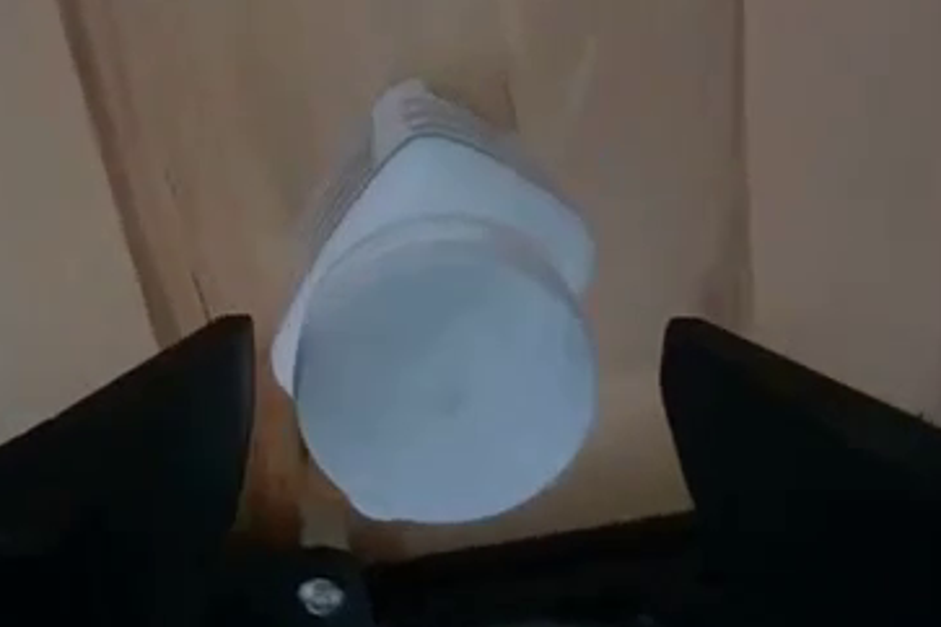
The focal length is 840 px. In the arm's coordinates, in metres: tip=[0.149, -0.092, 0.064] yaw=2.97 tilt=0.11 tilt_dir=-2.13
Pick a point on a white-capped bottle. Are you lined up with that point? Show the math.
White-capped bottle: at (436, 345)
Spot straight below the gripper: (474, 364)
Gap right in the image: about -0.005 m
Gap up in the image: about 0.004 m
Image right, in the arm's axes = (cos(yaw), sin(yaw)) = (cos(2.97), sin(2.97)) = (-0.985, 0.171)
Image up, in the arm's axes = (-sin(yaw), cos(yaw)) = (-0.171, -0.985)
Move = gap right * image right + gap up * image up = -0.005 * (-0.985, 0.171) + 0.004 * (-0.171, -0.985) = (0.004, -0.005) m
Goal = tip + move = (0.149, -0.092) + (0.004, -0.005) = (0.153, -0.097) m
Length of the move = sqrt(0.004^2 + (-0.005)^2) = 0.006 m
Lined up (within 0.02 m)? 0.006 < 0.02, so yes
